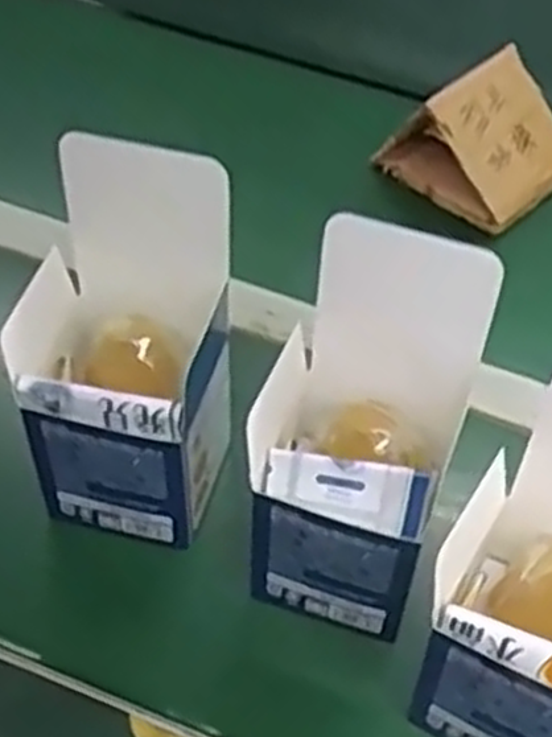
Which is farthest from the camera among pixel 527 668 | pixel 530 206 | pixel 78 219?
pixel 530 206

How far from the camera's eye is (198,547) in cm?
55.1

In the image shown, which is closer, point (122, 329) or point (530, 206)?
point (122, 329)

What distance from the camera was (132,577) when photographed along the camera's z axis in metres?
0.551

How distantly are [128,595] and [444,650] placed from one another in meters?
0.202

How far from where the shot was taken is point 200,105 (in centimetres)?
97.3

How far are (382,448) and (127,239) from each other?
16.2cm

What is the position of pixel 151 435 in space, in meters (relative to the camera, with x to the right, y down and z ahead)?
(-0.059, 0.032, 0.473)

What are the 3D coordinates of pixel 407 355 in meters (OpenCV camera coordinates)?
(0.062, -0.005, 0.470)

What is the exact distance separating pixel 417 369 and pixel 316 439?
0.062 m

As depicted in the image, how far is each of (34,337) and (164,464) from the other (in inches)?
3.48

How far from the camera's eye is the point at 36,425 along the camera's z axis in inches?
19.03

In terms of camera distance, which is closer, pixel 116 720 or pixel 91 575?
pixel 116 720

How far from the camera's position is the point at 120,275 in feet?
1.711

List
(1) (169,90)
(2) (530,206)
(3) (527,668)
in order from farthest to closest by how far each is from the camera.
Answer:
(1) (169,90) → (2) (530,206) → (3) (527,668)

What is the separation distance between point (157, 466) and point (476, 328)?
0.543ft

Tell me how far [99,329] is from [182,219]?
0.272ft

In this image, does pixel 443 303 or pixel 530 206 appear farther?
pixel 530 206

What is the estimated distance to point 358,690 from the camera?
0.480 meters

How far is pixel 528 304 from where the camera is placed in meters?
0.728

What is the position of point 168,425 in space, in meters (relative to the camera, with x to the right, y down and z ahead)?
(-0.050, 0.027, 0.469)

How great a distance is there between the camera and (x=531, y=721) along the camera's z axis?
1.347 feet

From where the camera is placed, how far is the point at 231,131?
3.258ft
